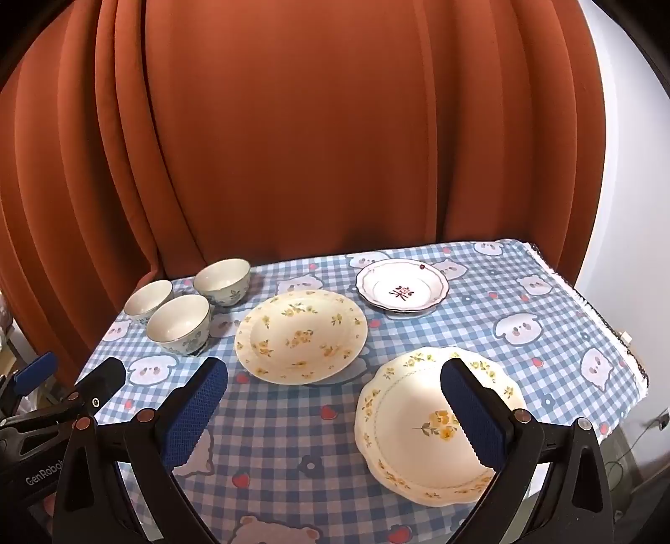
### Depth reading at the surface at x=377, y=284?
512 millimeters

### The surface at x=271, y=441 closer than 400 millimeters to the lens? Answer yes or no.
yes

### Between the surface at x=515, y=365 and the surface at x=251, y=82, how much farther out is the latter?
65 millimeters

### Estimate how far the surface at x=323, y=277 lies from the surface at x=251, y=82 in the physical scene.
457 millimeters

